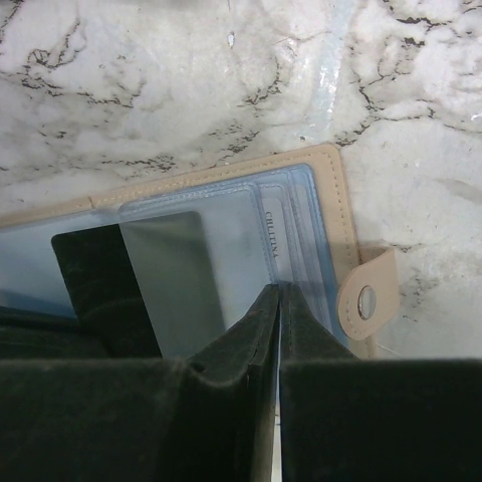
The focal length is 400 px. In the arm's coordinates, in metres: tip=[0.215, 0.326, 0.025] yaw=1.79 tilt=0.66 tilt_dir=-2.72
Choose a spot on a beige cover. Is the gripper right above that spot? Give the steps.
Beige cover: at (379, 275)
Going straight down, the gripper lands at: (290, 283)
Error right in the picture ≈ 0.034 m
Error up in the picture ≈ 0.014 m
Picture right, in the arm's axes = (cos(yaw), sin(yaw)) = (cos(1.79), sin(1.79)) = (-0.217, 0.976)
Picture up, in the arm's axes = (-sin(yaw), cos(yaw)) = (-0.976, -0.217)
Move = error right * picture right + error up * picture up = 0.034 * (-0.217, 0.976) + 0.014 * (-0.976, -0.217) = (-0.021, 0.030) m
New position = tip + move = (0.215, 0.326) + (-0.021, 0.030) = (0.194, 0.356) m
Distance to move = sqrt((-0.021)^2 + 0.030^2) = 0.037 m
Lined up (within 0.02 m)? 0.037 >= 0.02, so no
